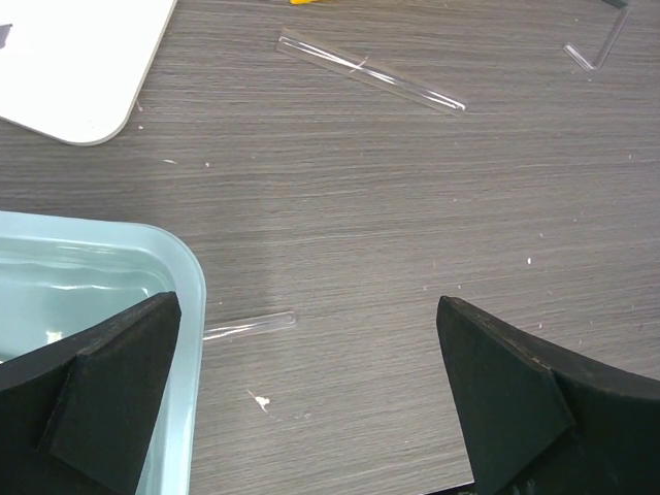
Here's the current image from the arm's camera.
The depth gap between the point at (x=484, y=432) and the farther point at (x=162, y=48) is 0.229 meters.
Of the pair the point at (x=283, y=340) and the point at (x=475, y=143), the one farther out is the point at (x=475, y=143).
Straight-line distance, the point at (x=359, y=309) to the point at (x=484, y=432): 0.262 meters.
The depth of the point at (x=359, y=309) is 0.372 meters.
The estimated depth of the point at (x=158, y=92) from the camera is 0.336 meters.
The point at (x=573, y=110) appears at a camera distance of 0.459 meters.
The distance from the point at (x=162, y=48) to the point at (x=475, y=143) is 0.283 meters.
